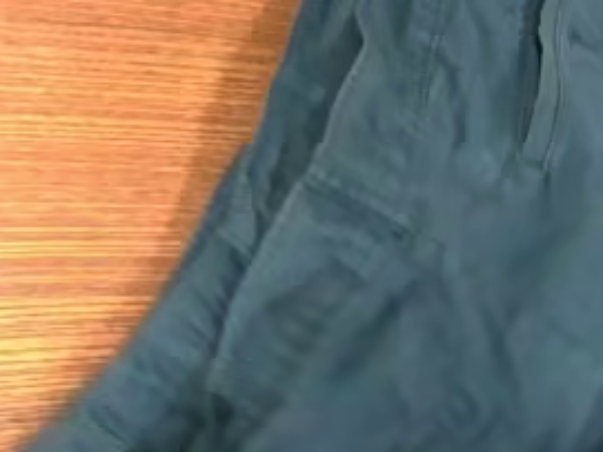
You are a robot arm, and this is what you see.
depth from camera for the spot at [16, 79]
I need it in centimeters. Roughly 25.6cm from the viewpoint.
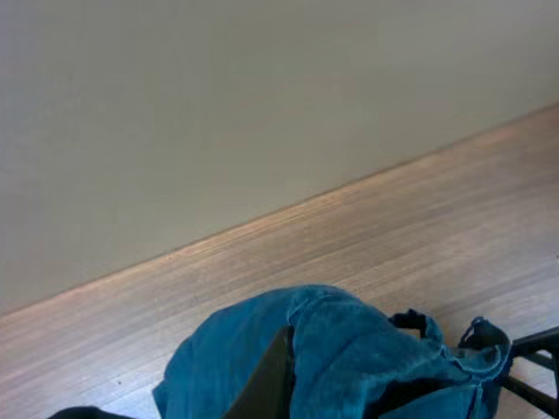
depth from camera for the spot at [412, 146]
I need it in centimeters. Roughly 54.8cm from the viewpoint.
